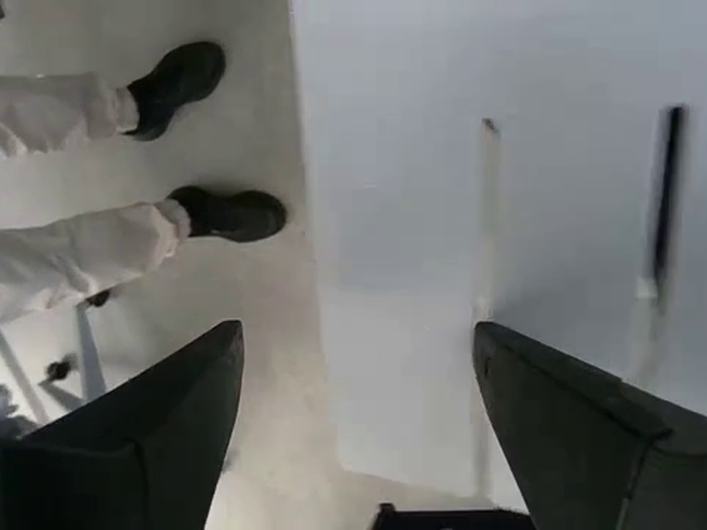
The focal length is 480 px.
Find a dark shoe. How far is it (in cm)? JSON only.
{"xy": [183, 80], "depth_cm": 100.4}
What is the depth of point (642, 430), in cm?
6.0
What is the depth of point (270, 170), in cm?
105.4
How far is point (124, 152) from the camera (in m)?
1.196
